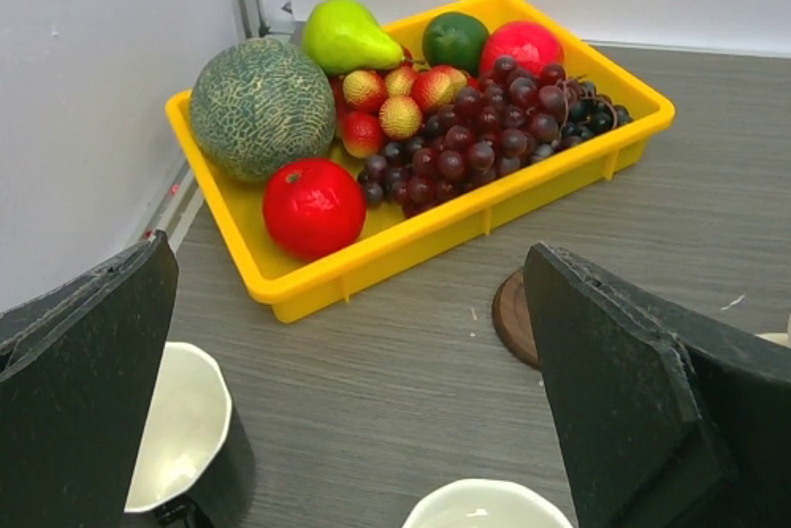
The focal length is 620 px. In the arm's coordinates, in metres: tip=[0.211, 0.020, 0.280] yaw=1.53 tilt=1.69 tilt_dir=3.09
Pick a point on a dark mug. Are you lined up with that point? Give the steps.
Dark mug: at (192, 485)
Spot straight below the gripper: below the picture
Gap right in the picture ≈ -0.084 m
Gap up in the picture ≈ 0.012 m
Picture right, in the arm's axes = (cos(yaw), sin(yaw)) = (cos(1.53), sin(1.53)) = (0.041, 0.999)
Picture up, in the arm's axes = (-sin(yaw), cos(yaw)) = (-0.999, 0.041)
Move = gap right * picture right + gap up * picture up = -0.084 * (0.041, 0.999) + 0.012 * (-0.999, 0.041) = (-0.015, -0.083) m
Target = tip + move = (0.211, 0.020) + (-0.015, -0.083) = (0.196, -0.063) m
Distance to move = sqrt((-0.015)^2 + (-0.083)^2) = 0.084 m
Lined up (within 0.02 m)? 0.084 >= 0.02, so no
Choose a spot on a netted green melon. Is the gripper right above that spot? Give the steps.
Netted green melon: at (262, 102)
Spot straight below the gripper: below the picture
Gap right in the picture ≈ -0.080 m
Gap up in the picture ≈ 0.285 m
Picture right, in the arm's axes = (cos(yaw), sin(yaw)) = (cos(1.53), sin(1.53)) = (0.041, 0.999)
Picture up, in the arm's axes = (-sin(yaw), cos(yaw)) = (-0.999, 0.041)
Move = gap right * picture right + gap up * picture up = -0.080 * (0.041, 0.999) + 0.285 * (-0.999, 0.041) = (-0.288, -0.068) m
Target = tip + move = (0.211, 0.020) + (-0.288, -0.068) = (-0.077, -0.048) m
Distance to move = sqrt((-0.288)^2 + (-0.068)^2) = 0.296 m
Lined up (within 0.02 m)? 0.296 >= 0.02, so no
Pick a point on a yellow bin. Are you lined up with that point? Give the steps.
Yellow bin: at (392, 244)
Spot straight below the gripper: below the picture
Gap right in the picture ≈ 0.011 m
Gap up in the picture ≈ 0.187 m
Picture right, in the arm's axes = (cos(yaw), sin(yaw)) = (cos(1.53), sin(1.53)) = (0.041, 0.999)
Picture up, in the arm's axes = (-sin(yaw), cos(yaw)) = (-0.999, 0.041)
Move = gap right * picture right + gap up * picture up = 0.011 * (0.041, 0.999) + 0.187 * (-0.999, 0.041) = (-0.186, 0.019) m
Target = tip + move = (0.211, 0.020) + (-0.186, 0.019) = (0.025, 0.039) m
Distance to move = sqrt((-0.186)^2 + 0.019^2) = 0.187 m
Lined up (within 0.02 m)? 0.187 >= 0.02, so no
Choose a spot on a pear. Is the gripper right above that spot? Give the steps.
Pear: at (343, 37)
Spot straight below the gripper: below the picture
Gap right in the picture ≈ -0.021 m
Gap up in the picture ≈ 0.366 m
Picture right, in the arm's axes = (cos(yaw), sin(yaw)) = (cos(1.53), sin(1.53)) = (0.041, 0.999)
Picture up, in the arm's axes = (-sin(yaw), cos(yaw)) = (-0.999, 0.041)
Move = gap right * picture right + gap up * picture up = -0.021 * (0.041, 0.999) + 0.366 * (-0.999, 0.041) = (-0.366, -0.006) m
Target = tip + move = (0.211, 0.020) + (-0.366, -0.006) = (-0.155, 0.014) m
Distance to move = sqrt((-0.366)^2 + (-0.006)^2) = 0.366 m
Lined up (within 0.02 m)? 0.366 >= 0.02, so no
